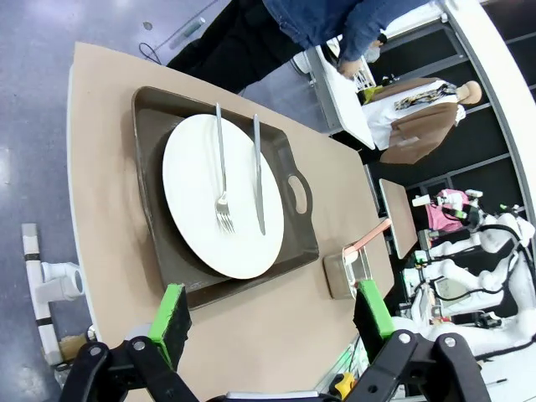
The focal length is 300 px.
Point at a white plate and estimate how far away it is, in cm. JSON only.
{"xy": [243, 255], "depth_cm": 43.9}
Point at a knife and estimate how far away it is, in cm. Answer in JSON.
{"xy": [255, 117], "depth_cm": 54.2}
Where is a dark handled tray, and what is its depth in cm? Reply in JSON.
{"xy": [159, 109], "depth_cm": 39.7}
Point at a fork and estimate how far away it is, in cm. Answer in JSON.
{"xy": [222, 207], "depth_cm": 43.4}
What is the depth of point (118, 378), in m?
0.088
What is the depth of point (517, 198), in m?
3.272
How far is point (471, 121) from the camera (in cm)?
357.2
